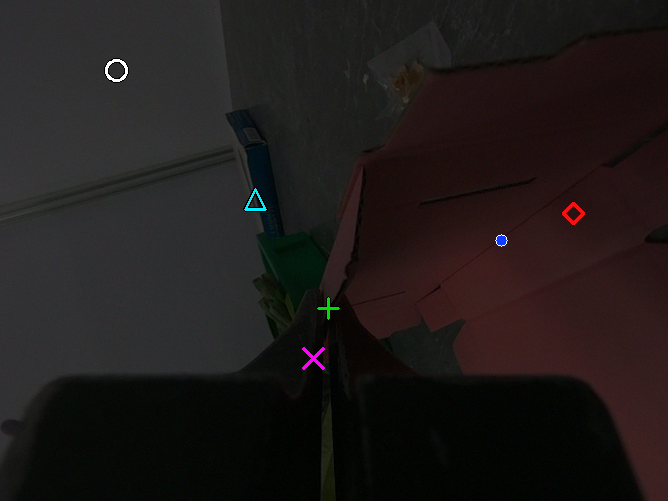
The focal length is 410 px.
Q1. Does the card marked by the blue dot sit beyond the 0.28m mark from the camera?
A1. Nope.

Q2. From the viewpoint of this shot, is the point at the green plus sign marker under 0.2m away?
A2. Yep.

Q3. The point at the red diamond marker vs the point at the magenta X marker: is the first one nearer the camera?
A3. Nope.

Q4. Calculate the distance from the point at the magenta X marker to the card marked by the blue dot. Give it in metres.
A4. About 0.113m.

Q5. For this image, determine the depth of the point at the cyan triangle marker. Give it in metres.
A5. I'd say 0.625m.

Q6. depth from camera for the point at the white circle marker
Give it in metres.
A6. The camera is 0.615m from the point at the white circle marker.

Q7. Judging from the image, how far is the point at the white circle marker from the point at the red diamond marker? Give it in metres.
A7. Around 0.684m, point to point.

